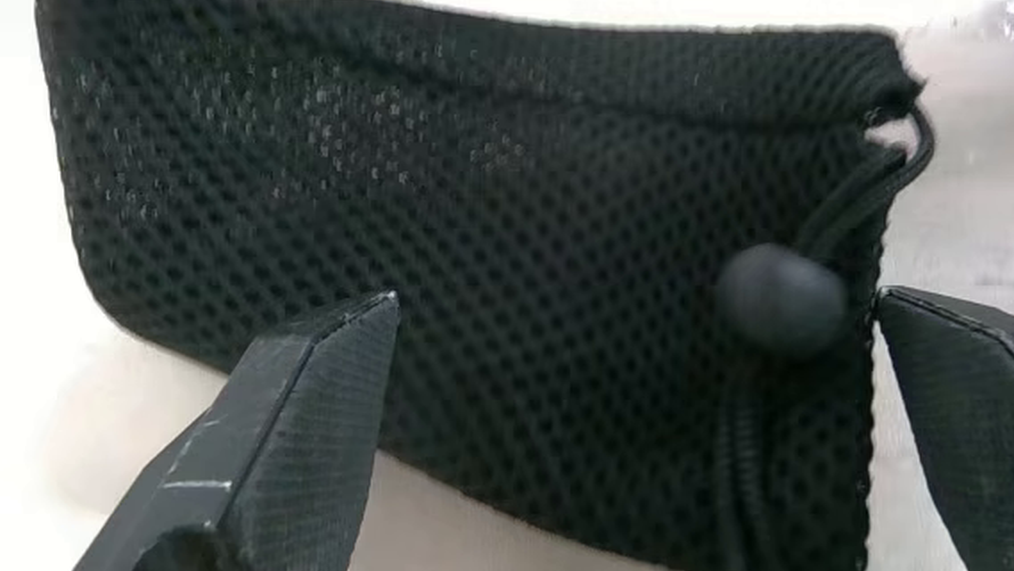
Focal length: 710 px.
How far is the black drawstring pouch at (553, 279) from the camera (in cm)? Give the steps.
Real size: about 13.0 cm
Edge pixels: (70, 215), (870, 321)
Apparent size = sqrt((870 - 70)^2 + (321 - 215)^2) = 807 px
Depth = focal length * real size / apparent size = 710 * 13.0 / 807 = 11.4 cm
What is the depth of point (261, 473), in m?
0.061
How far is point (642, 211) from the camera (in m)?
0.117
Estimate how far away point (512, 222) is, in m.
0.118
